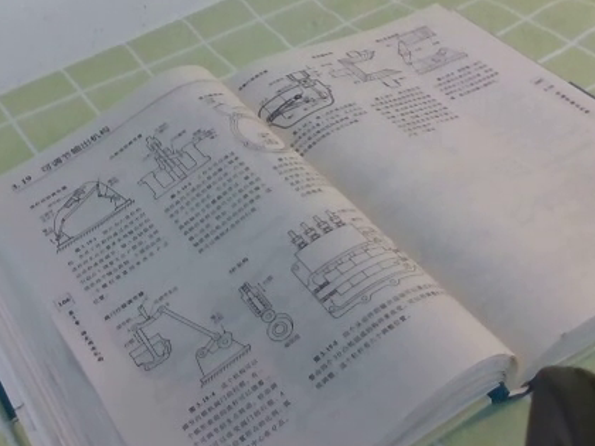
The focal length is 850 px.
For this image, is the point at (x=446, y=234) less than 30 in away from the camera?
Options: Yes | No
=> Yes
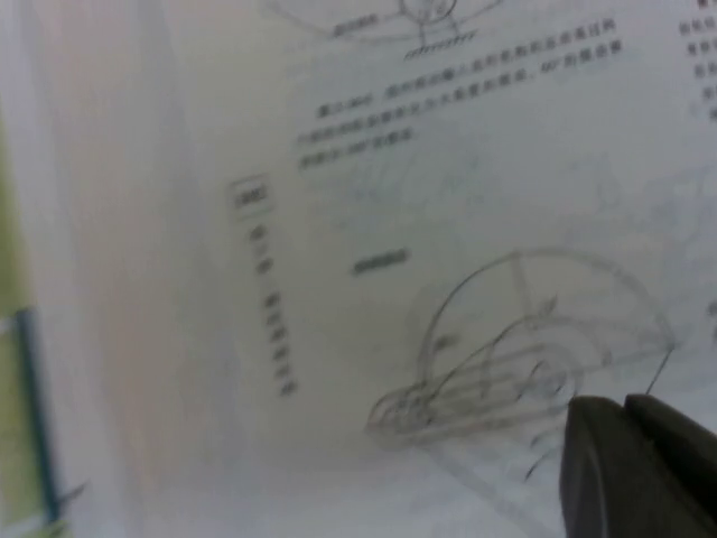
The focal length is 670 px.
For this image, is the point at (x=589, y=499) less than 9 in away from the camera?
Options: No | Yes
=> Yes
